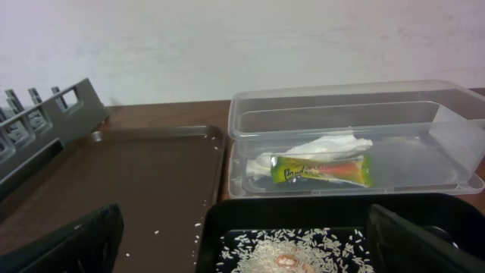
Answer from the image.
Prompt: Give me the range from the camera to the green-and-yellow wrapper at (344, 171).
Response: 33.1 cm

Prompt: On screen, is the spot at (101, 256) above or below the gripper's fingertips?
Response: below

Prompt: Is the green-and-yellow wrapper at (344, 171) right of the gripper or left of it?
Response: right

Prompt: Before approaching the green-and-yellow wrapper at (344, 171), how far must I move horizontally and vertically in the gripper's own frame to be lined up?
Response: 13.9 cm to the right and 11.0 cm down

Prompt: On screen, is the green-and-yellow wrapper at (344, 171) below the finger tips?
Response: no

